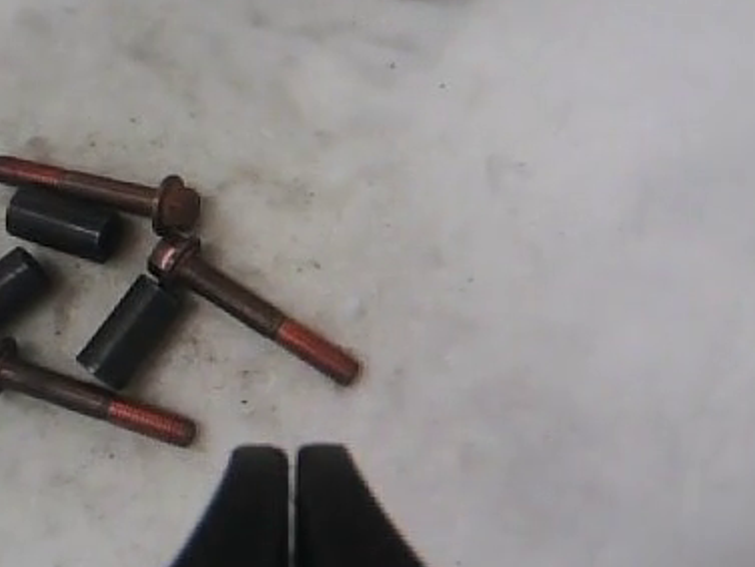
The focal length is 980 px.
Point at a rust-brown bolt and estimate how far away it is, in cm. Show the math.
Location: (175, 263)
Endpoints: (157, 247), (358, 363)
Span in pixels = √((358 - 157)² + (363 - 247)²) = 232 px
Actual span ≈ 7.2 cm
Distance from the camera = focal length × actual span / span in pixels = 980 × 7.2 / 232 = 30.4 cm
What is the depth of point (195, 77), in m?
0.336
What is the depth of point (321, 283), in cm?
31.3
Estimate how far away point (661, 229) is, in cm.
30.2
